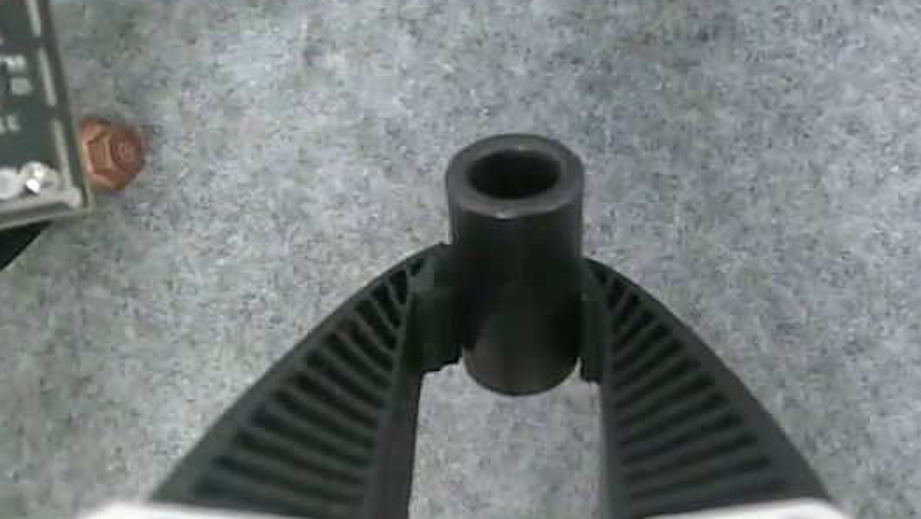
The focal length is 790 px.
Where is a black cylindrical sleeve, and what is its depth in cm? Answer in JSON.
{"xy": [514, 234], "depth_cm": 11.0}
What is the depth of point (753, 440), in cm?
8.9
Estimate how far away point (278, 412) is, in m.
0.09
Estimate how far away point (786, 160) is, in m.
0.21
